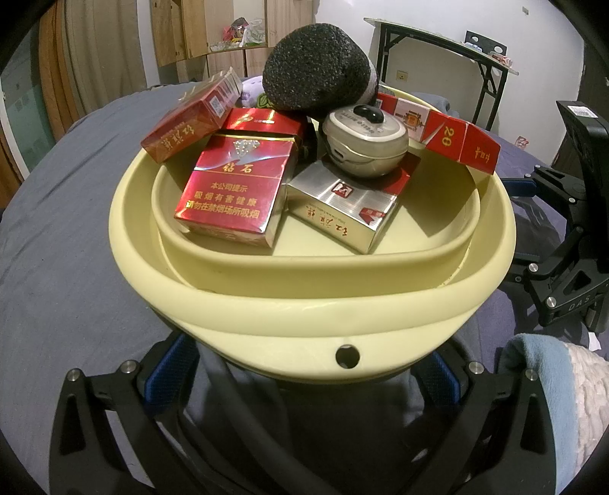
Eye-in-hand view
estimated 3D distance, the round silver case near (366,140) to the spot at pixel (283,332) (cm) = 9
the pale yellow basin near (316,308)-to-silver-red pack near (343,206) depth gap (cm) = 5
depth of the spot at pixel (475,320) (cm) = 11
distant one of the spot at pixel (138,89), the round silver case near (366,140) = spot at pixel (138,89)
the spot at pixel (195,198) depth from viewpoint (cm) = 11
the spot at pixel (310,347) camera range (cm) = 6
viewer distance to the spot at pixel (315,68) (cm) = 10
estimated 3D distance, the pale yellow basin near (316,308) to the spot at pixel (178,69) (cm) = 204
